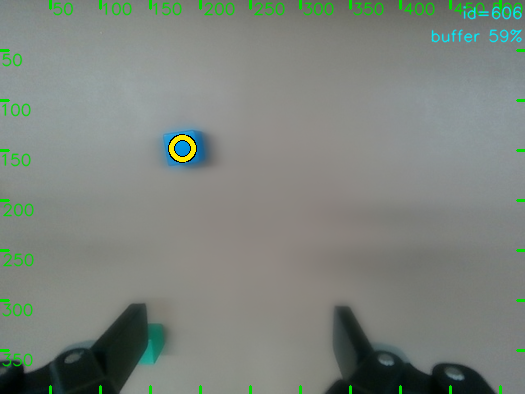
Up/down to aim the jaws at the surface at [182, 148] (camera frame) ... Up
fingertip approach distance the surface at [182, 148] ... 34 centimetres
